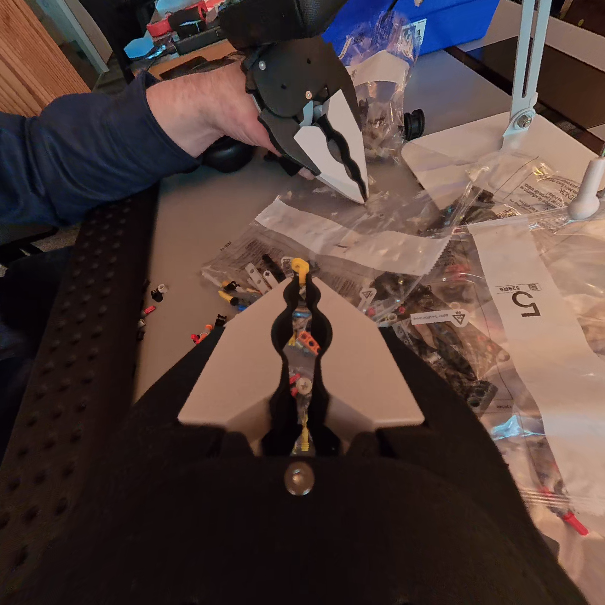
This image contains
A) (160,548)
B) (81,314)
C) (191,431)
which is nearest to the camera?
(160,548)

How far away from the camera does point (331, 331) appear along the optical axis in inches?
3.67

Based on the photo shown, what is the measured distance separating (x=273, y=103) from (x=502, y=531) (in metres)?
0.274

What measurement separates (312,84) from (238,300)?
0.201 m

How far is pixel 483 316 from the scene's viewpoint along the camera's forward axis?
0.179 m

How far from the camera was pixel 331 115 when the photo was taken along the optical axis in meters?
0.236

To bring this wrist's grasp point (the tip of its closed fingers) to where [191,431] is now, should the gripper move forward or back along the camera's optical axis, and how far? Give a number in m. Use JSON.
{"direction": "back", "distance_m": 0.091}

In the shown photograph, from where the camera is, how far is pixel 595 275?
17.9 centimetres

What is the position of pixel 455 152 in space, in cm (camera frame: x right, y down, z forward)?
(18.1, -17.7, 30.0)

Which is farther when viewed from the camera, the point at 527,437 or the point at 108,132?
the point at 108,132

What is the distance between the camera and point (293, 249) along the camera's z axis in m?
0.275

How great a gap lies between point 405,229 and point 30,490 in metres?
0.373

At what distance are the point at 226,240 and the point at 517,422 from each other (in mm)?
300

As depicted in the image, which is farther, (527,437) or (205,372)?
(527,437)

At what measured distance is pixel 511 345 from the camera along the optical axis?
0.166 m

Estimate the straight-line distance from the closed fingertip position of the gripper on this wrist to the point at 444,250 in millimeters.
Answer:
136

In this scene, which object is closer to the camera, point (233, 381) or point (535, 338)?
point (233, 381)

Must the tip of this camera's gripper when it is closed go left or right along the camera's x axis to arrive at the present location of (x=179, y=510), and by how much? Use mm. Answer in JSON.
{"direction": "left", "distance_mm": 22}

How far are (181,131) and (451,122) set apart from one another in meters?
0.340

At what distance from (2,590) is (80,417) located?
3.81 inches

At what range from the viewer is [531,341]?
6.42 inches

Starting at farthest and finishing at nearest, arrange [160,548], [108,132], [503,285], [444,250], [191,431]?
[108,132] → [444,250] → [503,285] → [191,431] → [160,548]

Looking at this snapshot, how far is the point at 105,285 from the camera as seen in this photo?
0.869ft

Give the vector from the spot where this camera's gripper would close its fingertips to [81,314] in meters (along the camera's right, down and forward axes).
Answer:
(-0.221, 0.027, 0.101)

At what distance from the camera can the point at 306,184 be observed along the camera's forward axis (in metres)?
0.325

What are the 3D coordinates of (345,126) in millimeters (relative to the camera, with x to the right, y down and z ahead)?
(41, -169, 244)

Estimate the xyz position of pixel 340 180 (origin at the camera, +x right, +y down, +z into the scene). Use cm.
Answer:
(3.9, -12.4, 25.9)
